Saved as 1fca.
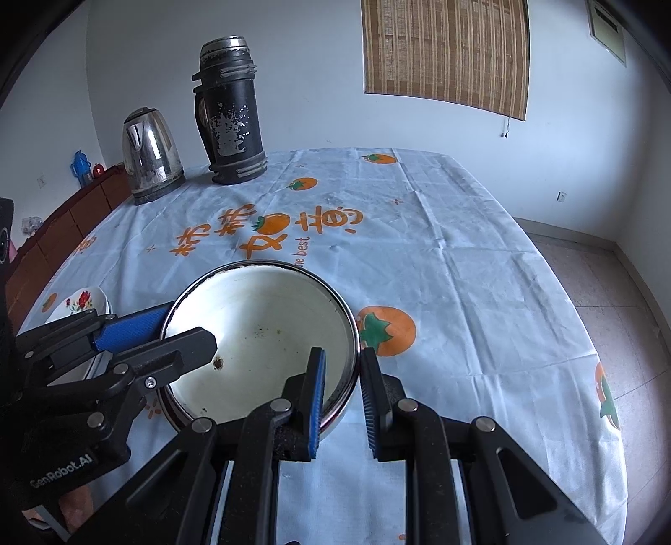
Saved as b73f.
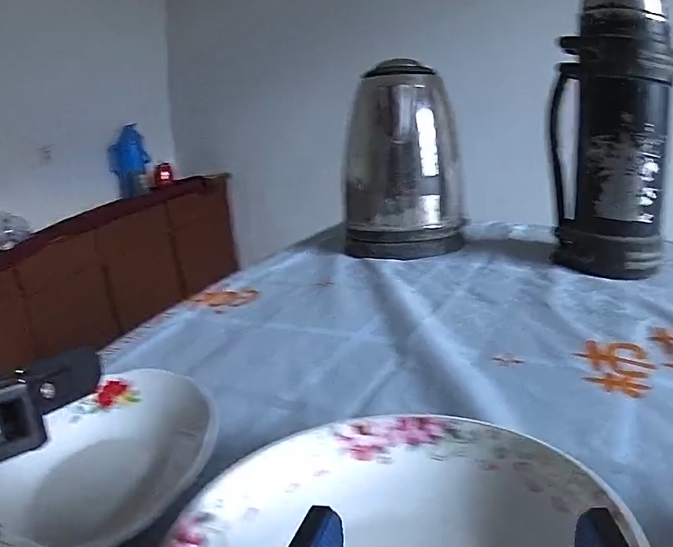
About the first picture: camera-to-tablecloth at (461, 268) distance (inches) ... 10.6
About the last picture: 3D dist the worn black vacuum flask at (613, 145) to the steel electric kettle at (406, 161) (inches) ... 9.4
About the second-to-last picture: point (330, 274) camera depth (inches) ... 10.5
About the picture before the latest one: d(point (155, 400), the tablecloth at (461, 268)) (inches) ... 13.2
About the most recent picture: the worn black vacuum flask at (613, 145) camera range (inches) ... 17.6
